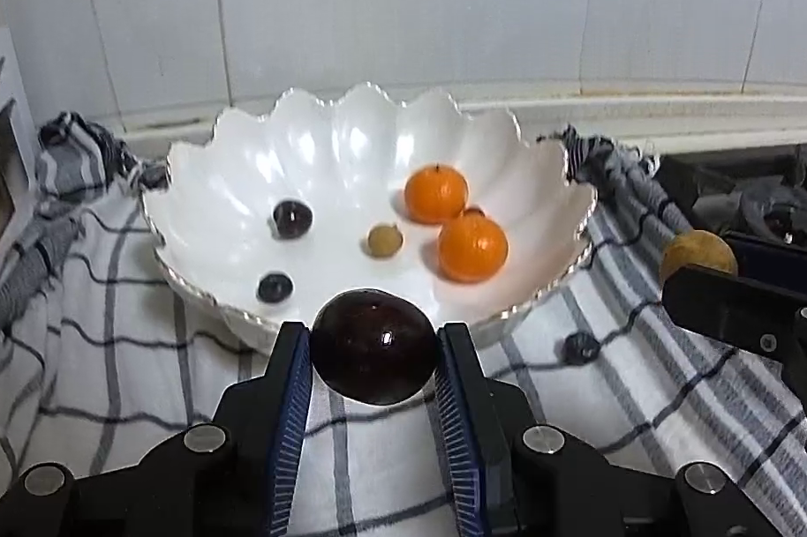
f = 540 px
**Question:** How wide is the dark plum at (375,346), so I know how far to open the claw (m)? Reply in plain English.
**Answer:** To fit around the dark plum at (375,346), the fingers should spread 0.029 m.

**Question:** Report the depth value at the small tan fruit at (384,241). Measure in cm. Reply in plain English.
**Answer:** The camera sees the small tan fruit at (384,241) at a depth of 35.9 cm.

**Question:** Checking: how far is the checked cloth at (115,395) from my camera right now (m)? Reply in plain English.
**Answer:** The estimated depth of the checked cloth at (115,395) from the camera is 0.272 m.

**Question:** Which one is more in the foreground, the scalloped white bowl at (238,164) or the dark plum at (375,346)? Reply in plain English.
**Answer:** In this photo, of the scalloped white bowl at (238,164) and the dark plum at (375,346), the one closer to the camera is the dark plum.

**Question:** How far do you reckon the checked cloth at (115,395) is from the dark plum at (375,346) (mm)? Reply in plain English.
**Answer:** The estimated distance from the dark plum at (375,346) to the checked cloth at (115,395) is 233 mm.

